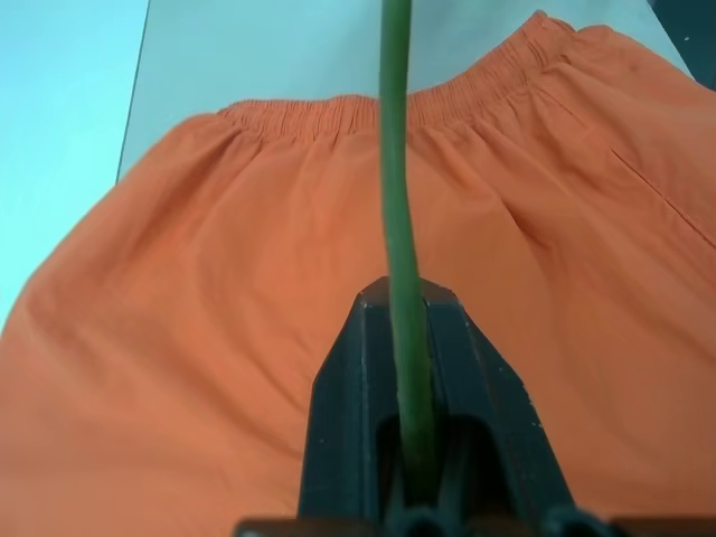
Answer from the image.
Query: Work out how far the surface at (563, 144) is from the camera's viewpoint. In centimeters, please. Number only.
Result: 20.6
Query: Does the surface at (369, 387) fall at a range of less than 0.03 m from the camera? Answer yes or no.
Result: No
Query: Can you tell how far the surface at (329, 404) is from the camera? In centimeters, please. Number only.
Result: 6.2
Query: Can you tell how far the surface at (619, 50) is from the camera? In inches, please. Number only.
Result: 8.3
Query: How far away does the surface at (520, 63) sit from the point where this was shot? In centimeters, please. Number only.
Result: 22.1
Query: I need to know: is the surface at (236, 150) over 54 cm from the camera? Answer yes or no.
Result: No
